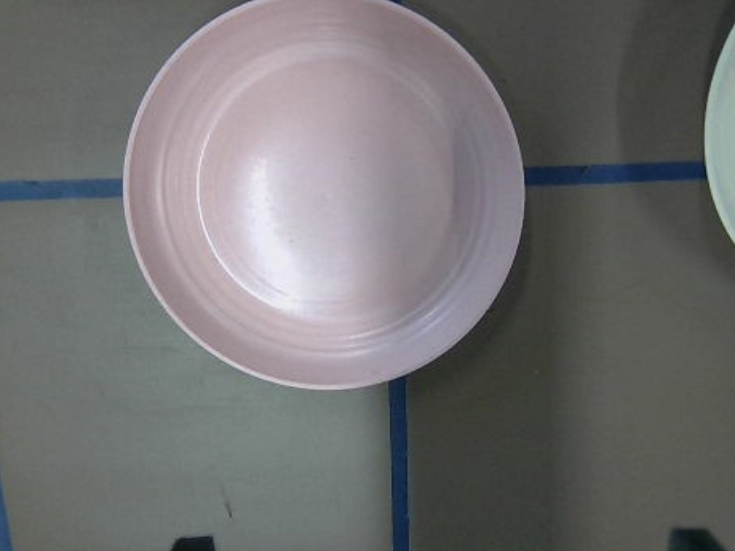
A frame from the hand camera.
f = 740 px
how far away is point column 157, row 390 from the camera in this shot
Give it in cm. 39.2 cm
What's the distance to point column 333, row 441 from the camera position (cm)? 39.7 cm
What distance separates point column 146, row 257 from the camera (cm)? 36.7 cm
